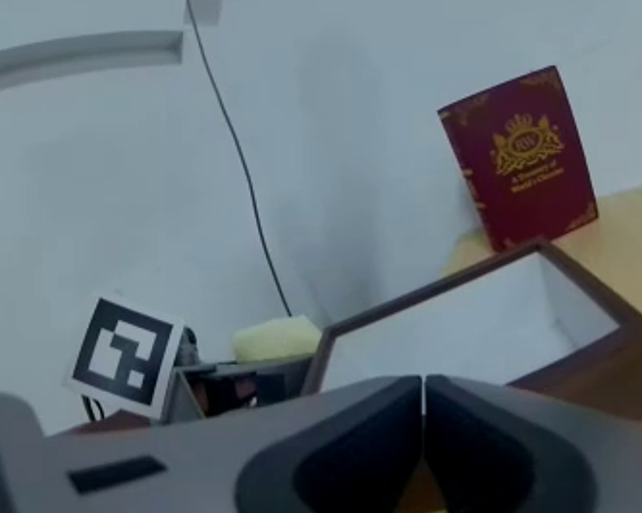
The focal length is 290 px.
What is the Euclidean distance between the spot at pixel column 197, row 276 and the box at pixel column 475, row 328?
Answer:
59.0 centimetres
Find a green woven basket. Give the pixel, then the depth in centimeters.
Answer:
I don't see the green woven basket anywhere in the frame.
